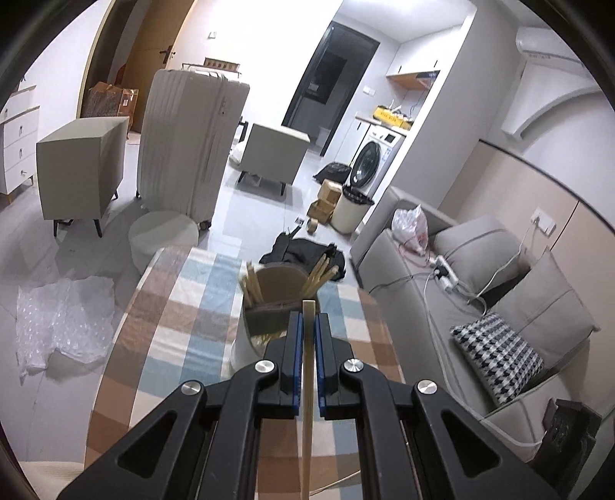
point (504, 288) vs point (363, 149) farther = point (363, 149)
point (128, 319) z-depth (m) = 0.3
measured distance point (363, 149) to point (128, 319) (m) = 2.2
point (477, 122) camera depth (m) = 1.2
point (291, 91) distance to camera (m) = 2.2
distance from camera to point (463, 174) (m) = 1.5
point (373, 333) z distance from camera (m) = 0.5
